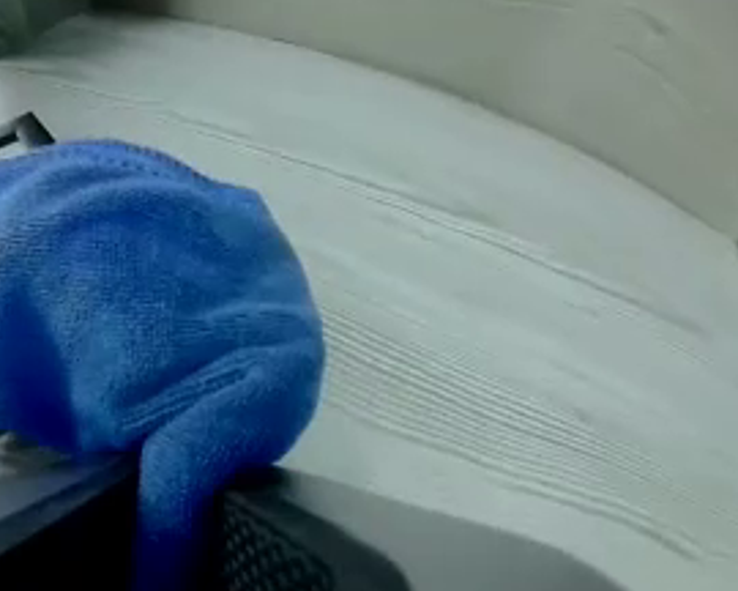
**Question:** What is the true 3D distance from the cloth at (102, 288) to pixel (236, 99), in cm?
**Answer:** Roughly 19.3 cm

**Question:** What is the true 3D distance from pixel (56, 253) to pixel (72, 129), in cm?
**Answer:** Roughly 15.0 cm

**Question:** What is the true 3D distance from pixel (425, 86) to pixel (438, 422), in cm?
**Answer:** Roughly 25.5 cm

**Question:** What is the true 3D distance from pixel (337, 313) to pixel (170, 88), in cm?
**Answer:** Roughly 18.1 cm

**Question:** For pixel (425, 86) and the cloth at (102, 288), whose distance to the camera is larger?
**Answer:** Pixel (425, 86)

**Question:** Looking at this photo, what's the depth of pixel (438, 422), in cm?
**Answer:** Roughly 16.0 cm

